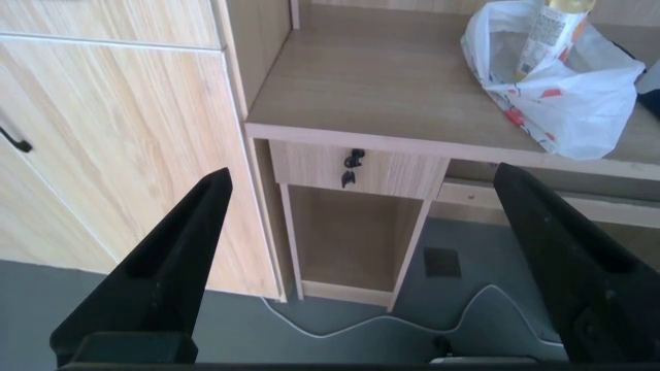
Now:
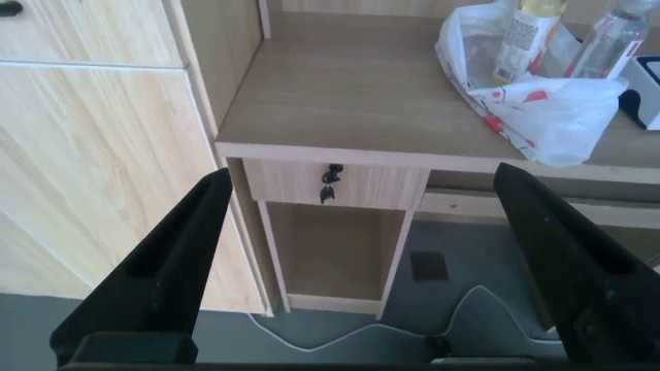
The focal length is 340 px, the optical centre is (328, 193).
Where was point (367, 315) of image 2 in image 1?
[379, 307]
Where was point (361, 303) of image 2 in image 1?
[373, 294]
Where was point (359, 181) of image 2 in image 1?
[380, 168]
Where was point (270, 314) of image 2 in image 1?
[284, 300]
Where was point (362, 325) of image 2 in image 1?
[373, 315]
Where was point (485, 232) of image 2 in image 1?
[500, 232]
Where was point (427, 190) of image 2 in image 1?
[446, 179]
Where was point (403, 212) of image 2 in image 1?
[421, 201]
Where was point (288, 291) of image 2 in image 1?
[302, 277]
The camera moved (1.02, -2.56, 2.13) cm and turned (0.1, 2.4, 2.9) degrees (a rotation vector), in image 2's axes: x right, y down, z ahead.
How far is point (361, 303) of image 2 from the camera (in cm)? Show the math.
Match in image 1: (373, 294)
Lens distortion: small
Corrected for the turn = (373, 294) rotated by (-0.1, -2.4, -2.9) degrees = (364, 292)
Shift in y = 292 - 303 = -11 px
Pixels from centre = 292 - 193 = 99 px
Depth = (focal length · move down - pixels from centre · move ahead) / shift = (340 · (-2.56) - 99 · 2.13) / (-11) = (-870.4 - 210.87) / (-11) = -1081.27 / (-11) = 98.3 cm
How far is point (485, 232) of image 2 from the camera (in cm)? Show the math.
Match in image 1: (500, 232)
Lens distortion: small
Corrected for the turn = (500, 232) rotated by (-0.1, -2.4, -2.9) degrees = (484, 224)
Shift in y = 224 - 232 = -8 px, too small to triangulate
Depth ≈ 120.1 cm
